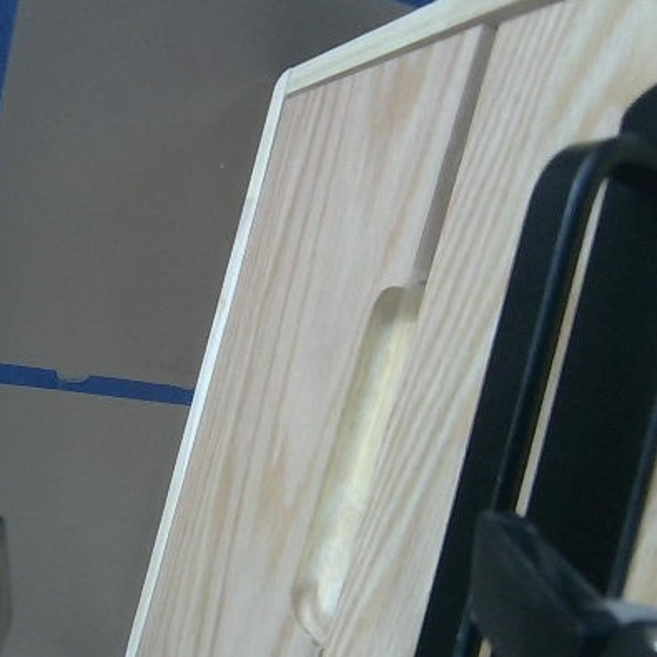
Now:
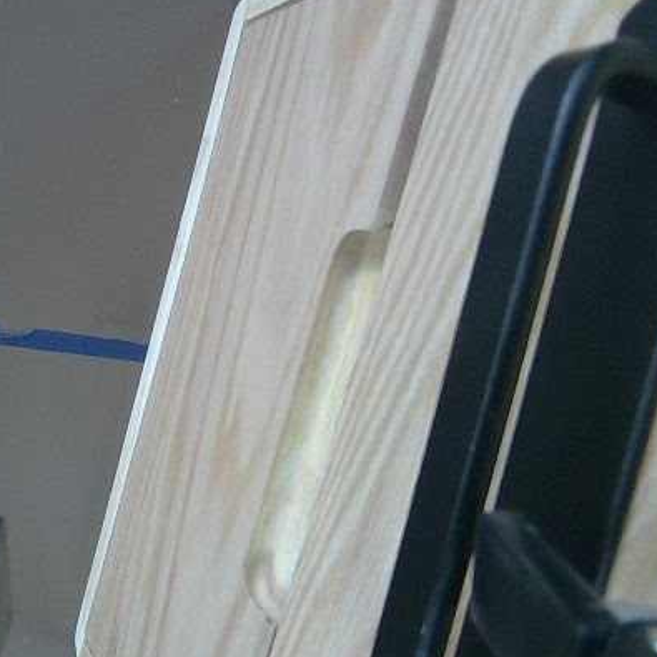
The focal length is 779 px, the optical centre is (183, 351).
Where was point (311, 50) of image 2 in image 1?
[348, 124]
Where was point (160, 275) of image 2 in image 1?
[206, 325]
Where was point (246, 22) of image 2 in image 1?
[287, 96]
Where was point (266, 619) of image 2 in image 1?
[313, 643]
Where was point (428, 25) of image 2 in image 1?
[454, 107]
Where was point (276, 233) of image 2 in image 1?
[318, 288]
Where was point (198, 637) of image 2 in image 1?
out of view
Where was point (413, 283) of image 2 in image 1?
[445, 335]
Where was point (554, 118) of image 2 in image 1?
[563, 201]
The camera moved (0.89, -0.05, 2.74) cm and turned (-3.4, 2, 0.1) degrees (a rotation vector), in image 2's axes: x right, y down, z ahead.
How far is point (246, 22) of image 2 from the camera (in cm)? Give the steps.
Match in image 1: (287, 96)
Lens distortion: small
Corrected for the turn = (287, 96) rotated by (3.4, -2, -0.1) degrees = (261, 45)
Parallax in y = 45 − 22 = 23 px
Pixels from centre = 45 − 351 = -306 px
Depth = (focal length × move down − pixels from centre × move ahead) ÷ parallax = (779 × (-0.05) − (-306) × 2.74) ÷ 23 = (-38.95 − (-838.44)) ÷ 23 = 799.49 ÷ 23 = 34.8 cm
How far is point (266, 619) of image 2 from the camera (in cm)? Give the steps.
Match in image 1: (313, 643)
Lens distortion: small
Corrected for the turn = (313, 643) rotated by (3.4, -2, -0.1) degrees = (283, 590)
Parallax in y = 590 − 619 = -29 px
Pixels from centre = 590 − 351 = 239 px
Depth = (focal length × move down − pixels from centre × move ahead) ÷ parallax = (779 × (-0.05) − 239 × 2.74) ÷ (-29) = (-38.95 − 654.86) ÷ (-29) = -693.81 ÷ (-29) = 23.9 cm
